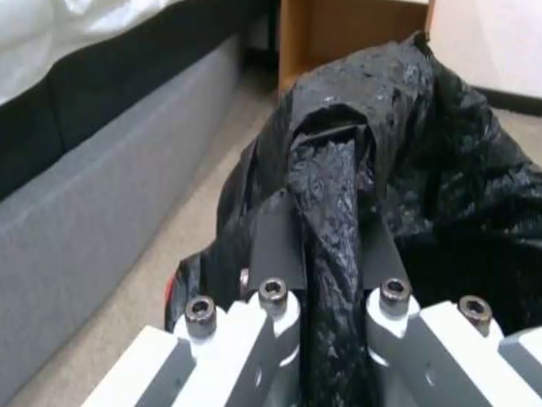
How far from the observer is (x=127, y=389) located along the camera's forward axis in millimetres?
70

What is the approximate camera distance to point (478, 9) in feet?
3.655

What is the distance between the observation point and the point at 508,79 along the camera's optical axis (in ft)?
3.782

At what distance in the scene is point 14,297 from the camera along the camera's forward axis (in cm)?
44.4

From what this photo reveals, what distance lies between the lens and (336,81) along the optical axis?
4.94 inches

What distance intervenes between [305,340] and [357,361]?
0.048 ft

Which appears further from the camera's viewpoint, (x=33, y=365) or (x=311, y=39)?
(x=311, y=39)

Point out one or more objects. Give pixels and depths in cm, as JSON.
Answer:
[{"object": "black bag", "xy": [488, 213], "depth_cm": 22.2}]

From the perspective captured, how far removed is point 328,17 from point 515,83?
2.082 ft

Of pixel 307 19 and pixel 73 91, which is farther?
pixel 307 19

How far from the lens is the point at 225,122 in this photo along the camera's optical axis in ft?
3.444

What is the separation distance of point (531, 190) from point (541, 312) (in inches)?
2.38

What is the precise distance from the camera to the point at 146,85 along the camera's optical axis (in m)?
0.642

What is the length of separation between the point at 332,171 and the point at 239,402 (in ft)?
0.181

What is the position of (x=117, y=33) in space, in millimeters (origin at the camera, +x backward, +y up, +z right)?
(-506, 176, -212)

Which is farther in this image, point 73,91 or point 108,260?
point 108,260

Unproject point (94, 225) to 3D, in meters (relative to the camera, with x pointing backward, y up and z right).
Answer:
(-0.542, -0.024, -0.261)

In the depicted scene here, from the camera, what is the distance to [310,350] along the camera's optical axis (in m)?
0.097
